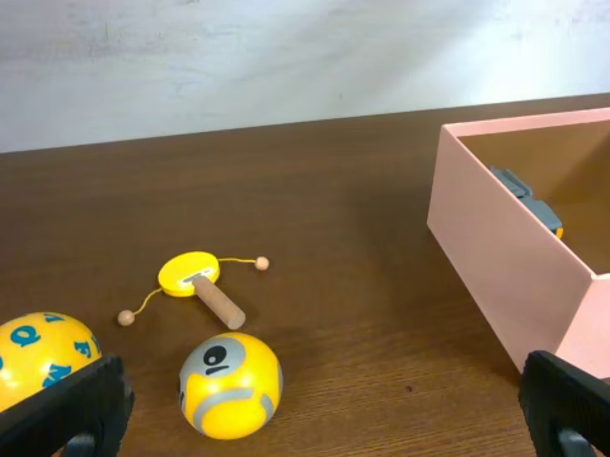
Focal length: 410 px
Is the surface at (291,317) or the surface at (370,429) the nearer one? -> the surface at (370,429)
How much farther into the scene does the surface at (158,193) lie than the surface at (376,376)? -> 20.2 cm
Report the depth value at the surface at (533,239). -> 23.6 cm
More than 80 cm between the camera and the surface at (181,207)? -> no
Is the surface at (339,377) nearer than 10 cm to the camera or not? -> no
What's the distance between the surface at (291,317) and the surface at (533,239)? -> 17.6 cm
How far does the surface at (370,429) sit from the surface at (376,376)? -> 3.7 cm
